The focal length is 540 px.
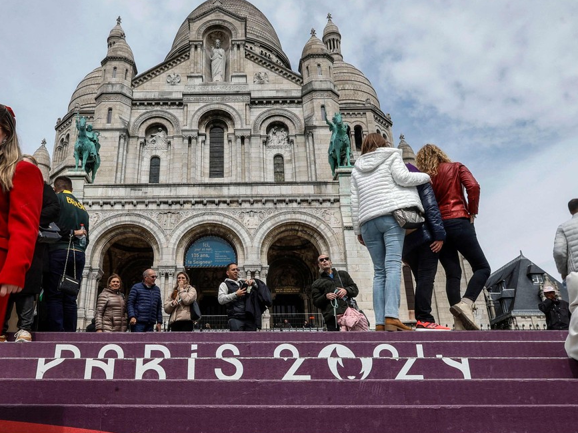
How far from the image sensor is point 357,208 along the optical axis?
5938 millimetres

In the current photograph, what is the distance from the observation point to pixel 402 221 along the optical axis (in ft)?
18.2

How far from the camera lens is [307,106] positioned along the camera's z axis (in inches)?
995

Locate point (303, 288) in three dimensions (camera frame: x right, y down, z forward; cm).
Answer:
(57, 314, 2416)

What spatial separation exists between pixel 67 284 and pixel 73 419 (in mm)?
3687

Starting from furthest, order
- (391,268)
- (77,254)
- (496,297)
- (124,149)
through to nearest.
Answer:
1. (496,297)
2. (124,149)
3. (77,254)
4. (391,268)

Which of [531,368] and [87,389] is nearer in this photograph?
[87,389]

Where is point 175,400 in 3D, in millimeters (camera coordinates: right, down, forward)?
(-787, 1262, 3683)

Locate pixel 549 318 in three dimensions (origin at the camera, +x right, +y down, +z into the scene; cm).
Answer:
(456, 180, 1022)

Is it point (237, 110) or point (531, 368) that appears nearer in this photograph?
point (531, 368)

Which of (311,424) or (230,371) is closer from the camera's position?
(311,424)

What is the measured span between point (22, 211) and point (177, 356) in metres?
2.66

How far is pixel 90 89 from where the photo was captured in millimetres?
34231

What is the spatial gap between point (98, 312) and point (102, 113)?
691 inches

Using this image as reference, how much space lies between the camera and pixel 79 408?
315cm

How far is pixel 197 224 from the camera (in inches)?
788

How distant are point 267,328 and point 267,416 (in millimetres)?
13416

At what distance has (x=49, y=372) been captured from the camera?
4.30 m

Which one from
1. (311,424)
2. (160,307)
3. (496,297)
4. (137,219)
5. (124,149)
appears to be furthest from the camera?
(496,297)

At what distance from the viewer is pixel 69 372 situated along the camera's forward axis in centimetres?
428

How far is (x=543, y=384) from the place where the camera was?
12.5 ft

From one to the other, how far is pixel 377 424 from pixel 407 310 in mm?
21033

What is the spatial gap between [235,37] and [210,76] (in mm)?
2503
